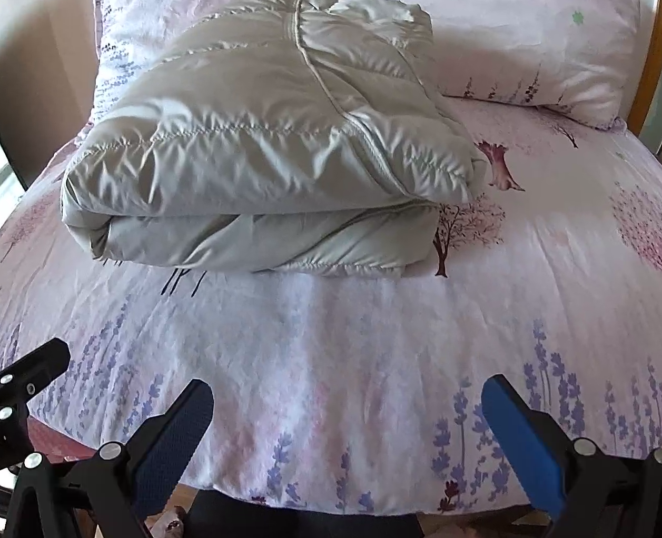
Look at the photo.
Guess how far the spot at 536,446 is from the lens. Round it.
6 centimetres or so.
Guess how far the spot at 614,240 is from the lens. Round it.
22 centimetres or so.
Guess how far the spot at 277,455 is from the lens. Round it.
15 centimetres or so.
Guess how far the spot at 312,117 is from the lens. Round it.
14 centimetres or so.
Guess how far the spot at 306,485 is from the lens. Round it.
13 centimetres or so.
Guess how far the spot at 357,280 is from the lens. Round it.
21 centimetres or so.
